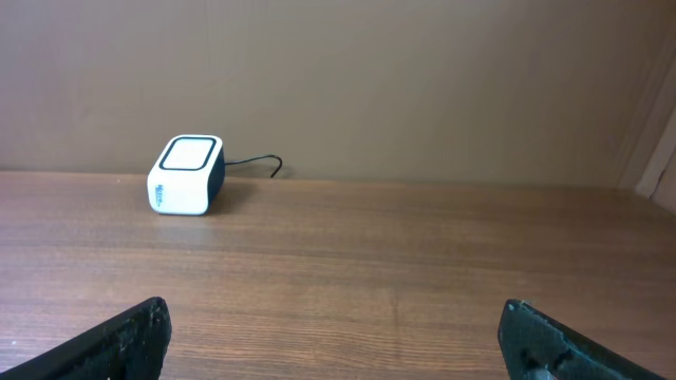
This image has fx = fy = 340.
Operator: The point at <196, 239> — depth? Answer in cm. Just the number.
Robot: 45.2
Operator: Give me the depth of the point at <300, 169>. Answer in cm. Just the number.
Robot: 64.4
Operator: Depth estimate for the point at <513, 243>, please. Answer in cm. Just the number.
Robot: 46.5
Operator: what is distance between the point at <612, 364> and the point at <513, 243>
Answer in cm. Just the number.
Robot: 45.1
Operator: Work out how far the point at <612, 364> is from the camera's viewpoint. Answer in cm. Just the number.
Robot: 6.0
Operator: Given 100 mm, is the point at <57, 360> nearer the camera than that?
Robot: yes
